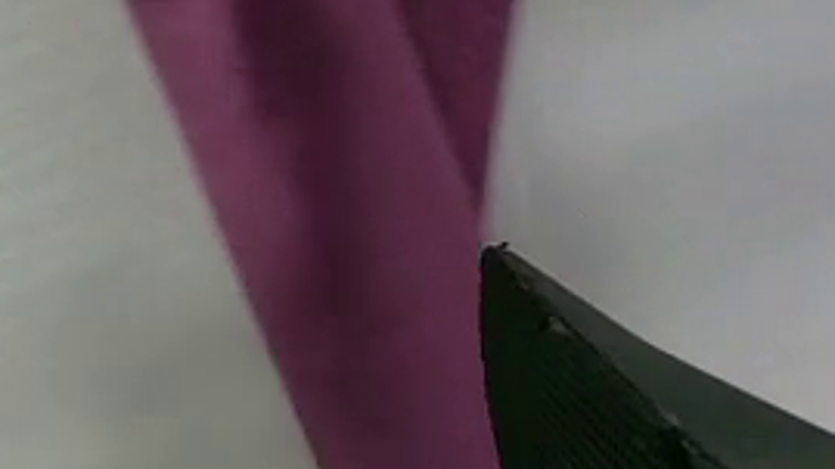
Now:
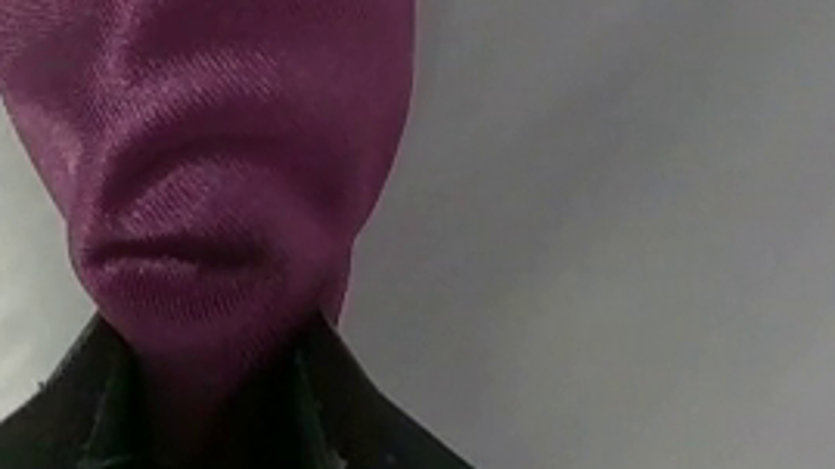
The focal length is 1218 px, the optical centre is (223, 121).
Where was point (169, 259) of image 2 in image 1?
moved
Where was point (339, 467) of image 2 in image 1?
on the gripper
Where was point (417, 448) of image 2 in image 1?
on the gripper
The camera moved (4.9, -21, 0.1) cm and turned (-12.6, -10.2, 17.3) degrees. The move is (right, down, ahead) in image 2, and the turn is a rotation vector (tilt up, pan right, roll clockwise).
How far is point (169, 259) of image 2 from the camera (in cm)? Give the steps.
In image 1: it moved, so can't triangulate
Estimated depth ≈ 11.3 cm
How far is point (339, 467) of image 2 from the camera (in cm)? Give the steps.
In image 1: it moves with the camera, so can't triangulate
Estimated depth ≈ 8.9 cm
